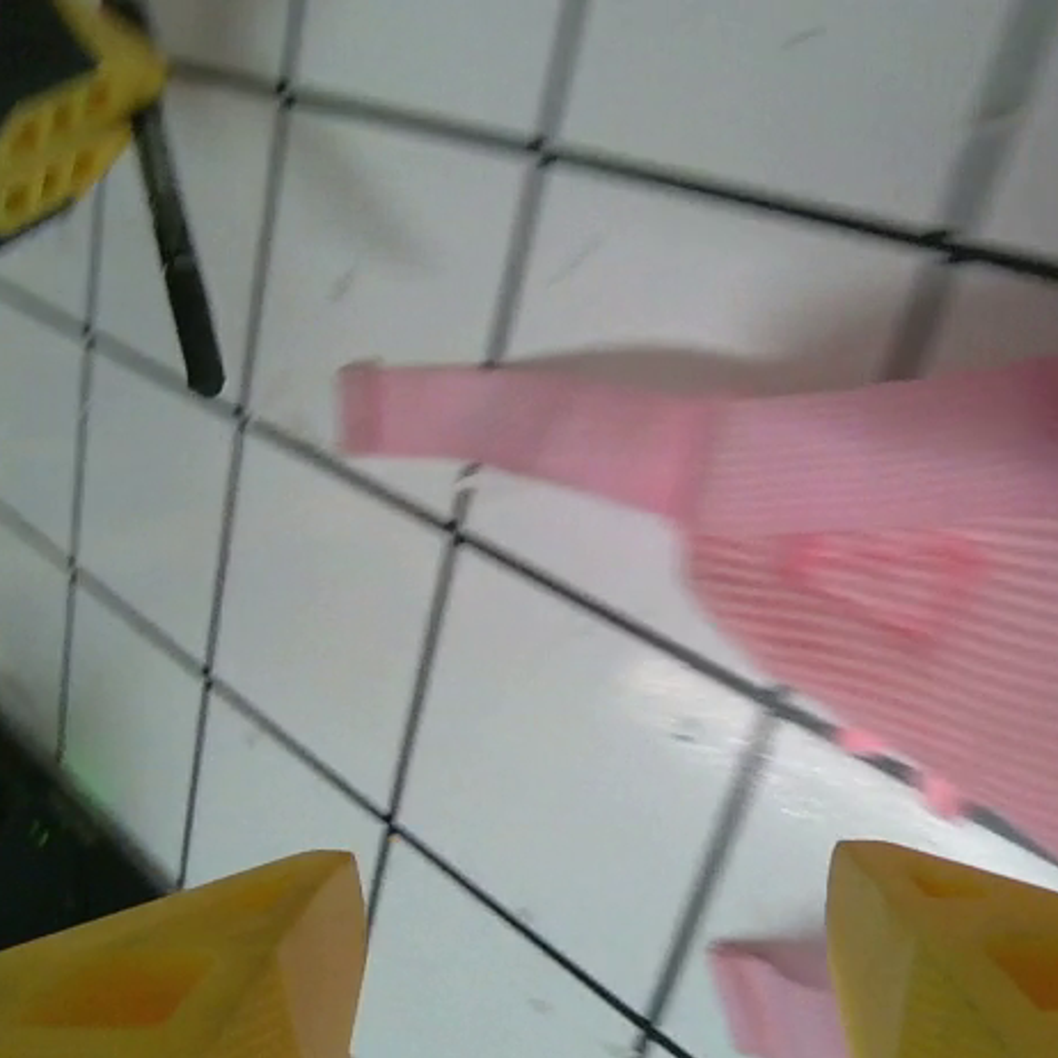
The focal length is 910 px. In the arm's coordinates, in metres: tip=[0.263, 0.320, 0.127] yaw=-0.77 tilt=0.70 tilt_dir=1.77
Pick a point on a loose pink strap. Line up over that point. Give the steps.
Loose pink strap: at (523, 424)
Going straight down, the gripper lands at: (870, 702)
Error right in the image ≈ -0.092 m
Error up in the image ≈ 0.055 m
Image right, in the arm's axes = (cos(yaw), sin(yaw)) = (cos(-0.77), sin(-0.77)) = (0.718, -0.696)
Image up, in the arm's axes = (-sin(yaw), cos(yaw)) = (0.696, 0.718)
Move = error right × image right + error up × image up = -0.092 × (0.718, -0.696) + 0.055 × (0.696, 0.718) = (-0.028, 0.104) m
New position = tip + move = (0.263, 0.320) + (-0.028, 0.104) = (0.235, 0.424) m
Length of the move = √((-0.028)² + 0.104²) = 0.108 m
Lined up before the move (within 0.02 m)? 0.108 ≥ 0.02, so no
